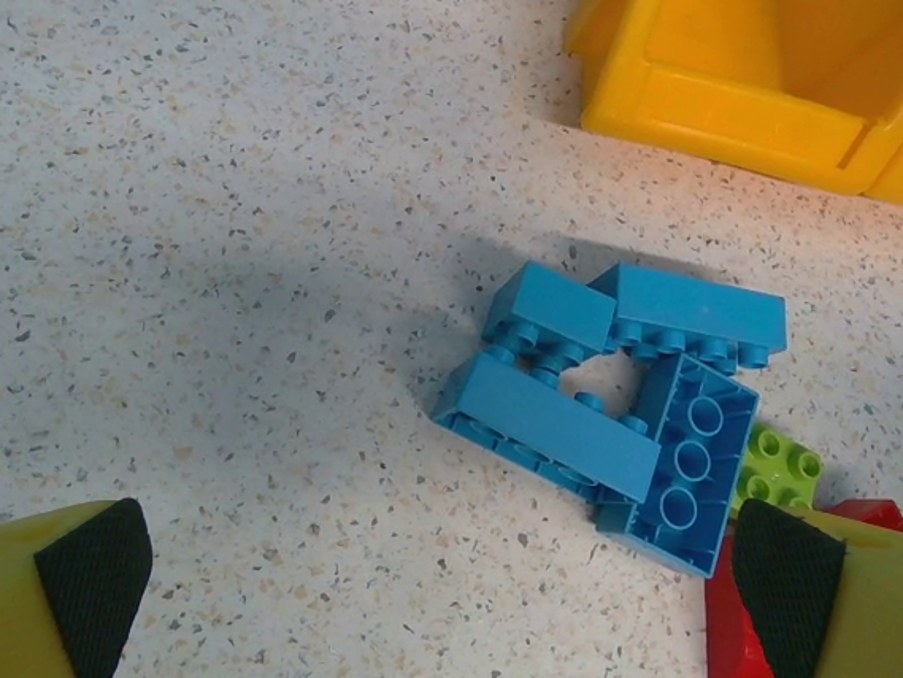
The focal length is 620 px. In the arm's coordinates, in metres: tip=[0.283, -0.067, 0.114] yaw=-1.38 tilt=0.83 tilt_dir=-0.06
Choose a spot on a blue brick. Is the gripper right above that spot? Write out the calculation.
Blue brick: at (557, 435)
Spot straight below the gripper: (356, 525)
Gap right in the image: about 0.054 m
Gap up in the image: about 0.025 m
Image right, in the arm's axes = (cos(yaw), sin(yaw)) = (cos(-1.38), sin(-1.38)) = (0.190, -0.982)
Image up, in the arm's axes = (-sin(yaw), cos(yaw)) = (0.982, 0.190)
Move = gap right * image right + gap up * image up = 0.054 * (0.190, -0.982) + 0.025 * (0.982, 0.190) = (0.035, -0.048) m
New position = tip + move = (0.283, -0.067) + (0.035, -0.048) = (0.318, -0.115) m
Length of the move = sqrt(0.035^2 + (-0.048)^2) = 0.059 m
Lined up (within 0.02 m)? 0.059 >= 0.02, so no
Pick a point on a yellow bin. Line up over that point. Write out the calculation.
Yellow bin: at (773, 51)
Spot straight below the gripper: (356, 525)
Gap right in the image: about 0.185 m
Gap up in the image: about 0.210 m
Image right, in the arm's axes = (cos(yaw), sin(yaw)) = (cos(-1.38), sin(-1.38)) = (0.190, -0.982)
Image up, in the arm's axes = (-sin(yaw), cos(yaw)) = (0.982, 0.190)
Move = gap right * image right + gap up * image up = 0.185 * (0.190, -0.982) + 0.210 * (0.982, 0.190) = (0.241, -0.142) m
New position = tip + move = (0.283, -0.067) + (0.241, -0.142) = (0.524, -0.209) m
Length of the move = sqrt(0.241^2 + (-0.142)^2) = 0.280 m
Already lined up (within 0.02 m)? 0.280 >= 0.02, so no
